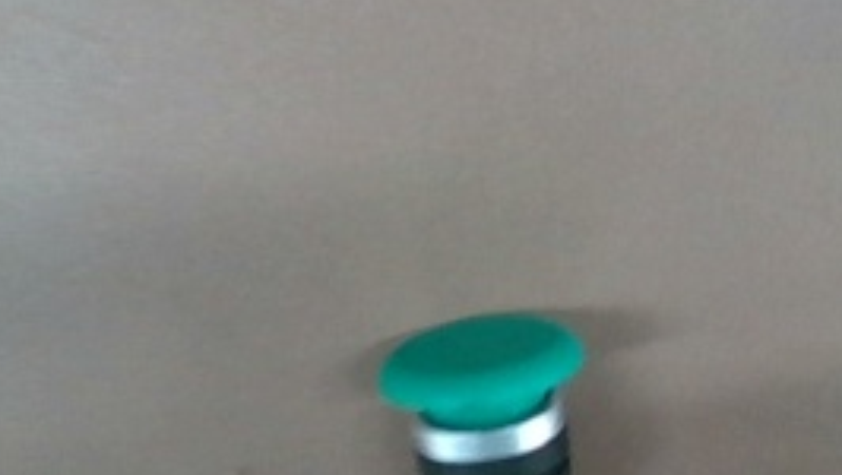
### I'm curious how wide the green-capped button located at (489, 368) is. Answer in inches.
1.4 inches wide.

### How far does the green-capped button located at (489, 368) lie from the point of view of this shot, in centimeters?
Looks like 22.5 centimeters.

